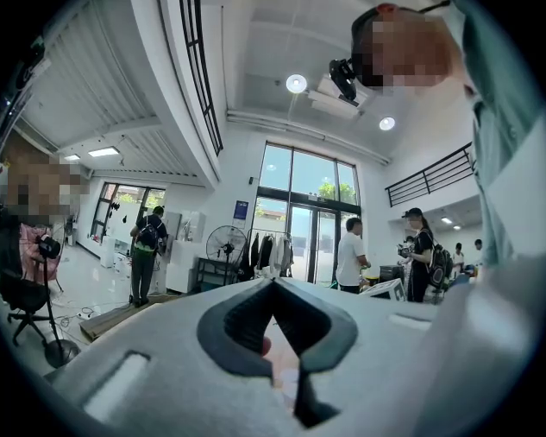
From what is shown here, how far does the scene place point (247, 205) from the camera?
10.187ft

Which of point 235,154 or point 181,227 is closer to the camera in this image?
point 181,227

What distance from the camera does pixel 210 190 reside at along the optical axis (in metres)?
3.020

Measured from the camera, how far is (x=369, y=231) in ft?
11.614

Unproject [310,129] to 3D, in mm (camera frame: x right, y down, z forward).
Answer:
(1138, -2726, 3395)

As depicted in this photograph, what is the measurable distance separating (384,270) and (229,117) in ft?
20.731

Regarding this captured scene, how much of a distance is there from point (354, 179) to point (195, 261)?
215.19 inches

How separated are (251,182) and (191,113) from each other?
208.1 cm

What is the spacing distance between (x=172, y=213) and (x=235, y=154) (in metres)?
2.268

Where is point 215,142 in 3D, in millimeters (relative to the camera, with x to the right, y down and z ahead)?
(-1442, -1884, 2789)

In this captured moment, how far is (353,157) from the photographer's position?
404.8 centimetres

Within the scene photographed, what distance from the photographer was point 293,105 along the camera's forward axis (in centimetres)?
304.1

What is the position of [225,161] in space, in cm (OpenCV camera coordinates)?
(-129.7, -157.0, 323.9)

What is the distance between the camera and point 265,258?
2.688 m

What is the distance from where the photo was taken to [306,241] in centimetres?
347.1

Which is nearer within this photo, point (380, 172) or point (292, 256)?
point (292, 256)

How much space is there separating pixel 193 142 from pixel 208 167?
2.549 feet

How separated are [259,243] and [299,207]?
1.572m

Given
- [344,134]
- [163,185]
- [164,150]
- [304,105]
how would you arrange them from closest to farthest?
[164,150], [163,185], [304,105], [344,134]

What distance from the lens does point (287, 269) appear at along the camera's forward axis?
2.770 metres

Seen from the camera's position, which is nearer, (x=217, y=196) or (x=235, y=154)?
(x=217, y=196)

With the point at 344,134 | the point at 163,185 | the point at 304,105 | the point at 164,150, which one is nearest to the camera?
the point at 164,150

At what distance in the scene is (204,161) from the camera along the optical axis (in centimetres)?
212.1
